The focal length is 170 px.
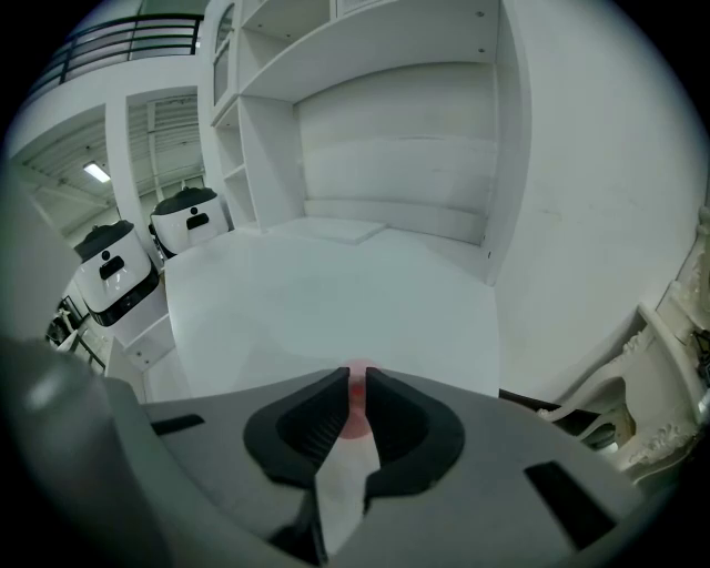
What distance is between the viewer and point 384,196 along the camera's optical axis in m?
0.497

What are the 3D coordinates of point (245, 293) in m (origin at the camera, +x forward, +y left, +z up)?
(0.253, 0.190, -0.014)

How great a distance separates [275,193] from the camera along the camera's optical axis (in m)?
0.552

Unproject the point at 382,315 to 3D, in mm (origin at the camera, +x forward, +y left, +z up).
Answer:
(205, -31, -38)

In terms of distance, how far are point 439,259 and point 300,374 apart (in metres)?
0.327

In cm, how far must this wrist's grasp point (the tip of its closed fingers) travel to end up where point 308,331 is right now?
9.5

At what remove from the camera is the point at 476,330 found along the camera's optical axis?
0.570 feet

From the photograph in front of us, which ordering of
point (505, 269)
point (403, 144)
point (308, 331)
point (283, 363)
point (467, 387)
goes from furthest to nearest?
1. point (403, 144)
2. point (505, 269)
3. point (308, 331)
4. point (283, 363)
5. point (467, 387)

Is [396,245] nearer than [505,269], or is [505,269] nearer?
[505,269]

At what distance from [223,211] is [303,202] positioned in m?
0.946

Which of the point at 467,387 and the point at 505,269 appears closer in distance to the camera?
the point at 467,387

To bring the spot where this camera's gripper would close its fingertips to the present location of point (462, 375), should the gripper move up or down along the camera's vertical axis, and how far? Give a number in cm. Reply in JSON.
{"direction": "down", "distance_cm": 3.2}

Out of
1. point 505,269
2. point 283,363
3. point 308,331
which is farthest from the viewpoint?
point 505,269

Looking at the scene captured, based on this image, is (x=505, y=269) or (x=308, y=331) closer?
(x=308, y=331)

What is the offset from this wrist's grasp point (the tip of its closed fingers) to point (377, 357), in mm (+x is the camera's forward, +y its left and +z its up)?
(50, -27, -19)

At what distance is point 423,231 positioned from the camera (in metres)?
0.475

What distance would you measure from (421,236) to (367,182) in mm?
255

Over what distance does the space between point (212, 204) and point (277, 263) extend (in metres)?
1.200

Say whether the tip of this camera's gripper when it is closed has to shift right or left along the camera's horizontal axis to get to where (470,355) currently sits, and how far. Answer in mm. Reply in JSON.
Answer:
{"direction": "right", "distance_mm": 125}

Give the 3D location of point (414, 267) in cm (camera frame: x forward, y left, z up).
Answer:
(30.2, -10.6, 3.2)

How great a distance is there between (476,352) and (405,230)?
430 millimetres

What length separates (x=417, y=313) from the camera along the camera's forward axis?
20.5 cm

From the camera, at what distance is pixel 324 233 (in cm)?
47.1

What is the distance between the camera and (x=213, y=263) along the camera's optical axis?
37.1 centimetres

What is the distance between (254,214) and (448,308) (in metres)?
0.903

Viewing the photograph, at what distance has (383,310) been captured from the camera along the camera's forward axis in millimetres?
213

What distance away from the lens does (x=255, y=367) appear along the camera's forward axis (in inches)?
5.74
